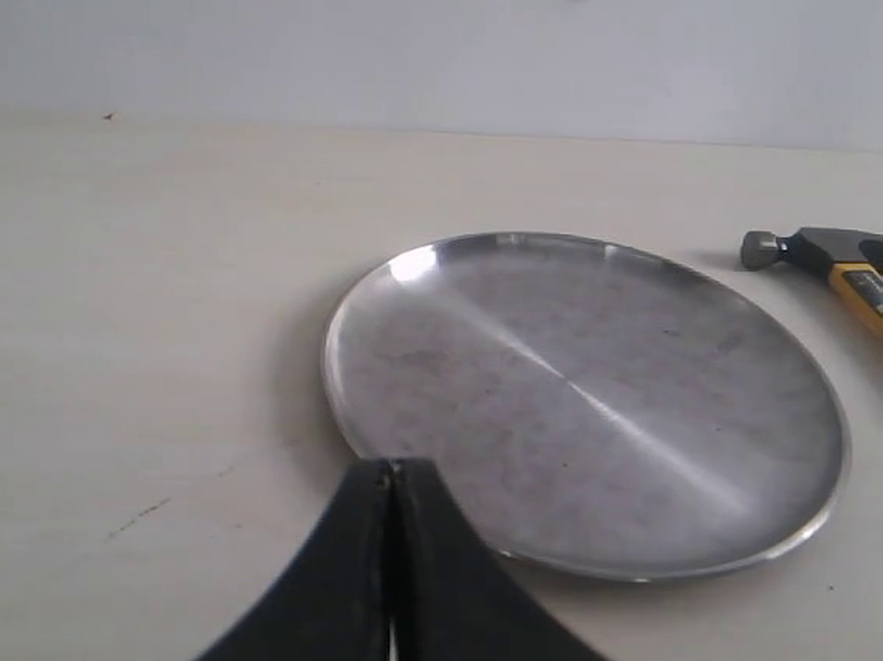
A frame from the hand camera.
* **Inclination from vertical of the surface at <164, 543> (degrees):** 90°
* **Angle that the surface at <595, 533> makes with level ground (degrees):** 1°
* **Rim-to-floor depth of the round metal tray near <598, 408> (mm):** 13 millimeters
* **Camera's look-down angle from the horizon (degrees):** 37°
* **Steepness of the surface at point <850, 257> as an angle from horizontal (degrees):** 3°
